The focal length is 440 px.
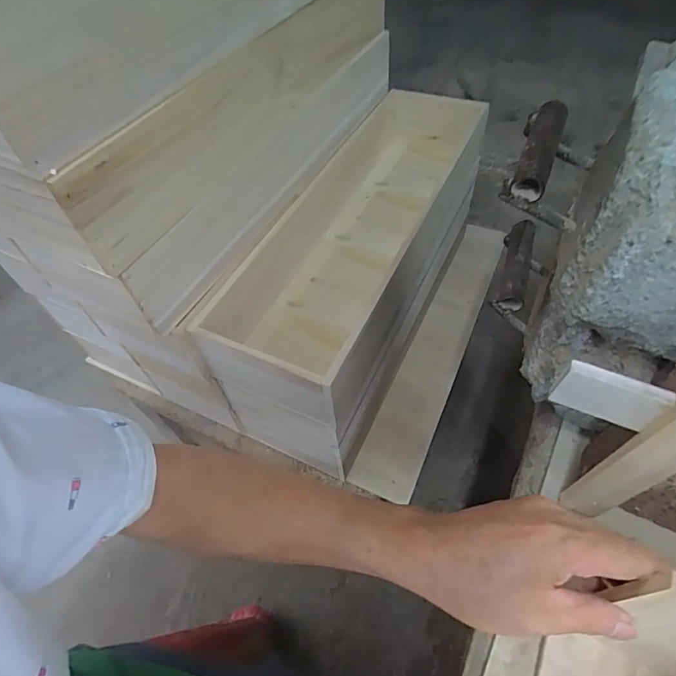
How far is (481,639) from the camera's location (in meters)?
0.319

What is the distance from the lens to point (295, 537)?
281 mm

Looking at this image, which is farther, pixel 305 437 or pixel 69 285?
pixel 305 437

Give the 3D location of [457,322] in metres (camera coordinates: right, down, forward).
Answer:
(0.213, -0.028, 0.772)

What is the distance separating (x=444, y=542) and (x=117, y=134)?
1.155 ft

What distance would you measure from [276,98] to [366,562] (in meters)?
0.451

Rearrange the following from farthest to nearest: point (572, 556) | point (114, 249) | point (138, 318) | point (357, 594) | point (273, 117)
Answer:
point (357, 594) > point (273, 117) > point (138, 318) > point (114, 249) > point (572, 556)

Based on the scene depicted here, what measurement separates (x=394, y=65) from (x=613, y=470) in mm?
2565

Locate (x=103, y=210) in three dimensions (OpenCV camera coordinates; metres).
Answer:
(-0.178, -0.097, 0.331)

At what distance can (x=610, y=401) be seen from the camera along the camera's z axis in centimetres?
24.6

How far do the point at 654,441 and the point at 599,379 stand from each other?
46mm

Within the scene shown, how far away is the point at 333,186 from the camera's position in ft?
2.111

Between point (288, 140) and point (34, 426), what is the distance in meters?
0.405

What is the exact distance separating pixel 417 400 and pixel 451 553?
17.70 inches

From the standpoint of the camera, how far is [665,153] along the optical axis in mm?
201

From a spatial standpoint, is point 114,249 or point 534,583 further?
point 114,249

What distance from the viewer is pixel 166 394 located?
2.300 ft

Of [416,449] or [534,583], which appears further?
[416,449]

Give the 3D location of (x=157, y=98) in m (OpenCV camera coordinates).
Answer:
(-0.146, -0.193, 0.349)

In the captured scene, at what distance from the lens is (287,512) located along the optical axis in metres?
0.286

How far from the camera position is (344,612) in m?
0.905

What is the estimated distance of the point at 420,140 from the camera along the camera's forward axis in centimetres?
77.5

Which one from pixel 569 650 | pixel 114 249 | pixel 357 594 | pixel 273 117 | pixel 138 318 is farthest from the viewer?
pixel 357 594
